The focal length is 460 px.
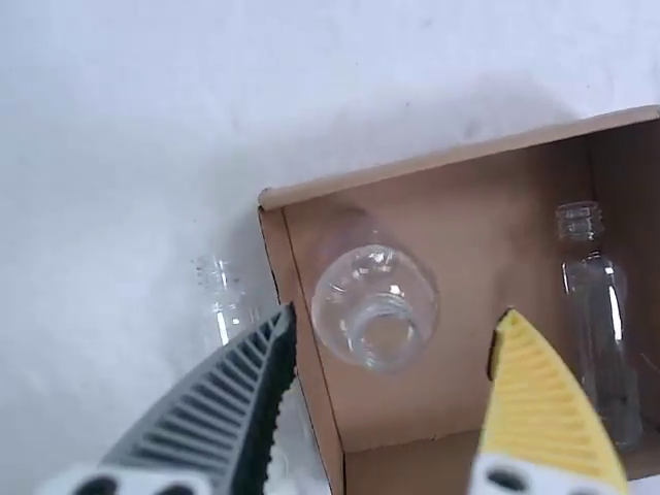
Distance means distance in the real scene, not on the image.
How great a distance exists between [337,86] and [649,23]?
0.480 feet

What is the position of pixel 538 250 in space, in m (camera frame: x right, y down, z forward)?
(0.101, 0.000, 0.226)

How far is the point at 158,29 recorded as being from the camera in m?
0.206

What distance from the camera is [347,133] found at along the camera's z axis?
0.215m

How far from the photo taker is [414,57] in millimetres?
210

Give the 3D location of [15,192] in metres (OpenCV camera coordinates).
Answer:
(-0.145, -0.026, 0.216)

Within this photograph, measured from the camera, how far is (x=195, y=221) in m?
0.220

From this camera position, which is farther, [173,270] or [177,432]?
[173,270]

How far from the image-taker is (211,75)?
0.686 feet

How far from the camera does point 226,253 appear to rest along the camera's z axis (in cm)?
22.3

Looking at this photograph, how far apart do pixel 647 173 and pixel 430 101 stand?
0.304ft

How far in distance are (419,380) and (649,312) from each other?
107 millimetres

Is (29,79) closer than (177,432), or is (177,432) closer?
(177,432)

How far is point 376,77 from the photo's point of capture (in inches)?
8.31

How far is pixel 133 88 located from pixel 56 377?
14.6 centimetres

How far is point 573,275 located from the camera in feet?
0.735

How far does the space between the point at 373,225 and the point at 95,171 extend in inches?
5.16

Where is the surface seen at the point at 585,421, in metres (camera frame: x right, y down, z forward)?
(0.048, 0.032, 0.087)

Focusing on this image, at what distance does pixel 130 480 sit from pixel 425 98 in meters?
0.190

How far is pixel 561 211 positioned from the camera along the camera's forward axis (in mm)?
221
